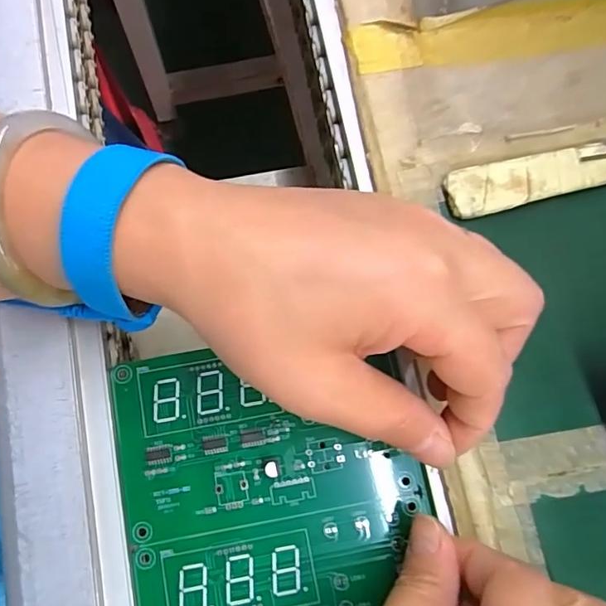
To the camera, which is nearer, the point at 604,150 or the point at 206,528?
the point at 206,528

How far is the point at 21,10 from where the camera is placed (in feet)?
0.802

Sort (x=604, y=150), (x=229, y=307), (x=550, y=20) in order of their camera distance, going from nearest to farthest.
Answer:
1. (x=229, y=307)
2. (x=604, y=150)
3. (x=550, y=20)

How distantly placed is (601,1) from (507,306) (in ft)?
0.647

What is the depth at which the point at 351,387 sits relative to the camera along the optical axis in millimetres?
153

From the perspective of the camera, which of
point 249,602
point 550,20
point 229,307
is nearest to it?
point 229,307

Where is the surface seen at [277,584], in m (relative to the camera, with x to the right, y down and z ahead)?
(-0.011, 0.113, 0.199)

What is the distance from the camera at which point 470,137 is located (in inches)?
9.54

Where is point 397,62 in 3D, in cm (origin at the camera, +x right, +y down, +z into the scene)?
(4.3, -11.2, 24.8)

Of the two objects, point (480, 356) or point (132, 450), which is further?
point (132, 450)

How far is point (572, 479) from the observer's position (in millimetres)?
207

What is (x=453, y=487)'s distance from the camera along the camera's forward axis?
0.669 ft

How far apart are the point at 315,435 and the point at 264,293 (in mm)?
96

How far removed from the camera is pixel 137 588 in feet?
0.639

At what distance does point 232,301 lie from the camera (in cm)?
14.2

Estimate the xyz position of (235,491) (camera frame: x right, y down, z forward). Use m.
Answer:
(-0.029, 0.078, 0.206)

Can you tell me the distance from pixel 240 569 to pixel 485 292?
0.142 m

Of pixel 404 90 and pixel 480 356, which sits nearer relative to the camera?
pixel 480 356

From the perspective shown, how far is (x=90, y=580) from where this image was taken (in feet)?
0.606

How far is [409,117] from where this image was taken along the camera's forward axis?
0.241 meters

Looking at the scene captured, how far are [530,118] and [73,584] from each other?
0.281m

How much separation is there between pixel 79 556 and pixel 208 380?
8.3 cm

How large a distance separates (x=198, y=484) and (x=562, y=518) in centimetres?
14.3
